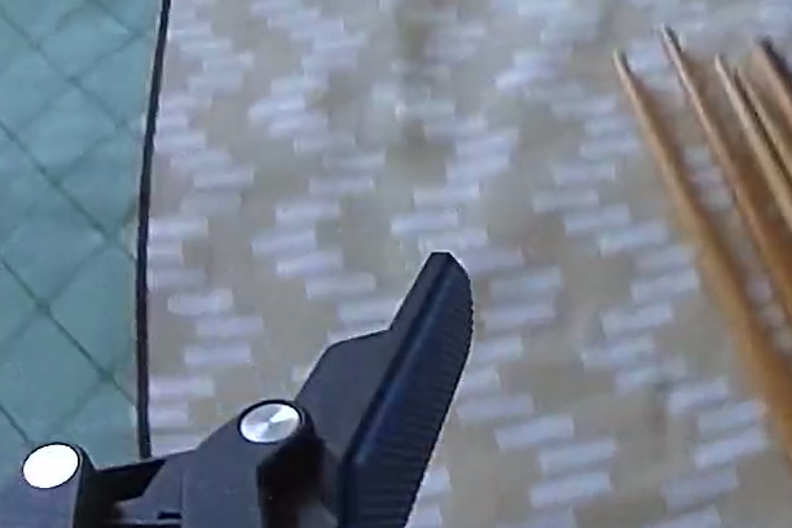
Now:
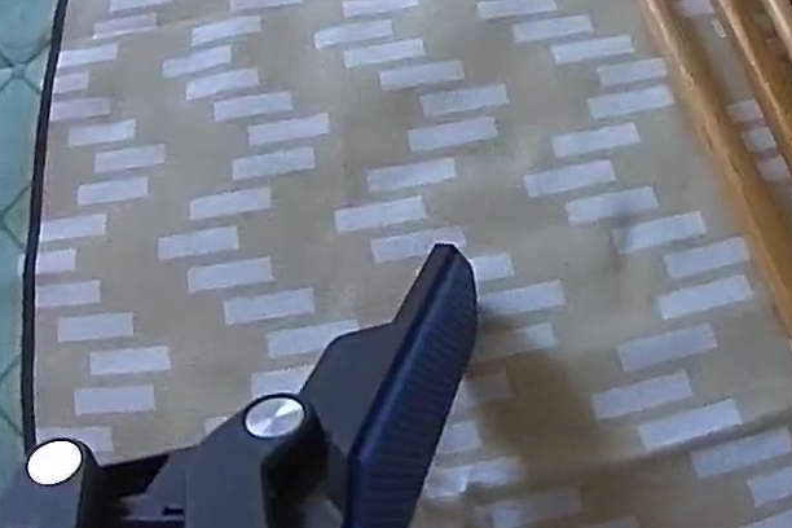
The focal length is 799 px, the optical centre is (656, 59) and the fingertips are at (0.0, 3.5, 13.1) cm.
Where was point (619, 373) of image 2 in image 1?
[663, 510]
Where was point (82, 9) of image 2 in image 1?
[166, 182]
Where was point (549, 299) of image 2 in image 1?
[605, 453]
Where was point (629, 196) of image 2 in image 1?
[667, 367]
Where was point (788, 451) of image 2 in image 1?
out of view
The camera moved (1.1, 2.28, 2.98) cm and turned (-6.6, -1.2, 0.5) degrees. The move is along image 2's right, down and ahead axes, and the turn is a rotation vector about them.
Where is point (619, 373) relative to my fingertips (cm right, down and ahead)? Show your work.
Same point in image 1: (663, 510)
Lens distortion: noticeable, but triangulation still works here
With the camera's turn undone = (663, 510) rotated by (6.6, 1.2, -0.5) degrees = (682, 396)
Disparity in x = 682 - 619 = 63 px
Pixels from centre = 682 - 656 = 26 px
Depth = (focal length * move right - pixels from centre * move ahead) / disparity = (799 * 1.1 - 26 * 2.98) / 63 = (878.9 - 77.48) / 63 = 801.42 / 63 = 12.7 cm
Right of the camera ~ -0.6 cm
Down from the camera ~ 5.3 cm
Offset = (right, down, depth) - fingertips = (-0.6, 5.3, 12.7) - (0.0, 3.5, 13.1) = (-0.6, 1.8, -0.4) cm
Is that point where the fingertips would close? maybe
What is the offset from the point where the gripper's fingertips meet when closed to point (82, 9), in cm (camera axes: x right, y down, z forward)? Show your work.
Same point in image 1: (166, 182)
Lens distortion: too large to triangulate
Depth by eye ~ 14.6 cm
Right of the camera ~ -13.0 cm
Down from the camera ~ -1.1 cm
Offset = (right, down, depth) - fingertips = (-13.0, -1.1, 14.6) - (0.0, 3.5, 13.1) = (-13.0, -4.6, 1.5) cm
Is that point where the fingertips would close? no
